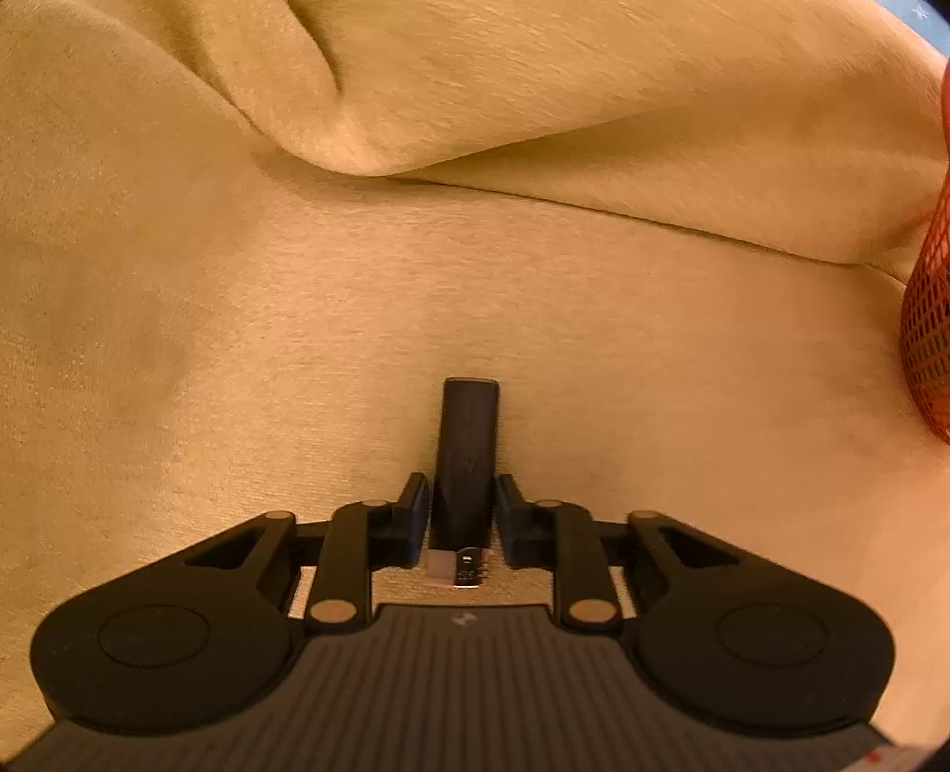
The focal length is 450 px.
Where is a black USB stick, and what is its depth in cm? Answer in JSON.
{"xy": [466, 452], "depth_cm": 14.2}
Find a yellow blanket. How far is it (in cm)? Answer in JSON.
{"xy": [297, 297], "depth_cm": 17.7}
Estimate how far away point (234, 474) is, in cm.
15.1
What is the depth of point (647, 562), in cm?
8.0
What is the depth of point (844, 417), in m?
0.169
